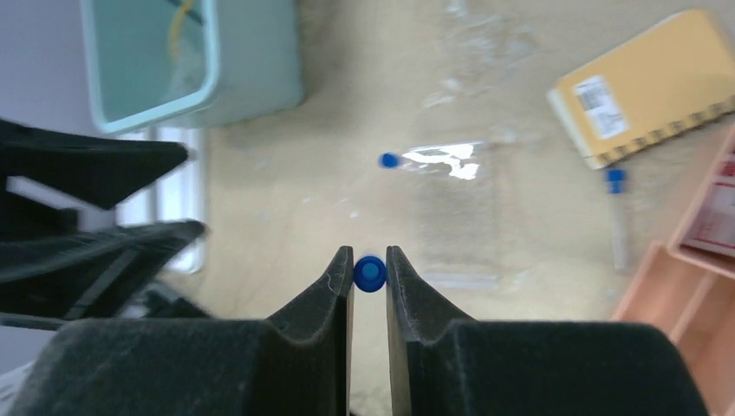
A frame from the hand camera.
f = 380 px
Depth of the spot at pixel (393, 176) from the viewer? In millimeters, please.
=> The camera is separated from the spot at pixel (393, 176) by 405 millimeters.
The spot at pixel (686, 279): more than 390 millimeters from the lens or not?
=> No
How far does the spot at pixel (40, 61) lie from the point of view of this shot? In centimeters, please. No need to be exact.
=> The distance between the lens and the spot at pixel (40, 61) is 56 centimeters.
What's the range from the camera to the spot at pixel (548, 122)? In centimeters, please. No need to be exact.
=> The spot at pixel (548, 122) is at a depth of 33 centimeters.
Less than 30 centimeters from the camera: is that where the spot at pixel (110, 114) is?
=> No
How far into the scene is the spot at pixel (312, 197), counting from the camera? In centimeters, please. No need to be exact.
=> The spot at pixel (312, 197) appears at a camera distance of 46 centimeters.
